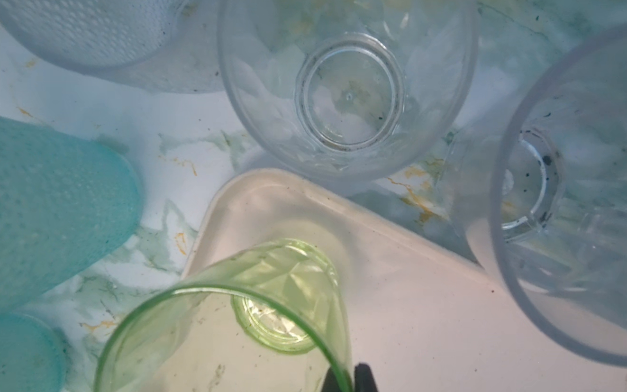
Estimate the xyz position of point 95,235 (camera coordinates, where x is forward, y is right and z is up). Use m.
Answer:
(0.151, -0.095, -0.017)

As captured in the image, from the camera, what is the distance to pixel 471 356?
16.7 centimetres

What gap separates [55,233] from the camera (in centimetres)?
12.6

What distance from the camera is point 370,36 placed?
161mm

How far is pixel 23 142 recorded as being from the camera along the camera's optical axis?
12.3cm

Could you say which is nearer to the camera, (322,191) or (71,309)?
(322,191)

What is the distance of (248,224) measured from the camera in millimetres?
176

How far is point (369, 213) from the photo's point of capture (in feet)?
0.527

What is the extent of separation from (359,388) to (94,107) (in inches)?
7.40

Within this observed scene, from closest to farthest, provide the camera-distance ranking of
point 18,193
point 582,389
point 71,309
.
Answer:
1. point 18,193
2. point 582,389
3. point 71,309

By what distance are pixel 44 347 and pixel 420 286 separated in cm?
20.8

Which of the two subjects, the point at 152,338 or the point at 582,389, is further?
the point at 582,389

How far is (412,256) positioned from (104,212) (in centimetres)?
14.9

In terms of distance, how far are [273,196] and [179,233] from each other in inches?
2.25

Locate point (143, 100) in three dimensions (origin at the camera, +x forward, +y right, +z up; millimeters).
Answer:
(180, -89, 47)

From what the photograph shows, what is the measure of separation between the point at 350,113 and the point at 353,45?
1.27 inches

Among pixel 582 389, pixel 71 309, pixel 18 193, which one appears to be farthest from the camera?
pixel 71 309

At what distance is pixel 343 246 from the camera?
0.170 meters

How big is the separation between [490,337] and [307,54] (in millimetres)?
173

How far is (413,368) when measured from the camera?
172 millimetres

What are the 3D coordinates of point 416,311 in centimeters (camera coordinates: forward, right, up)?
(16.9, 5.7, -5.9)

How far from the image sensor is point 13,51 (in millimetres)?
186

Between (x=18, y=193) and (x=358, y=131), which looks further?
(x=358, y=131)
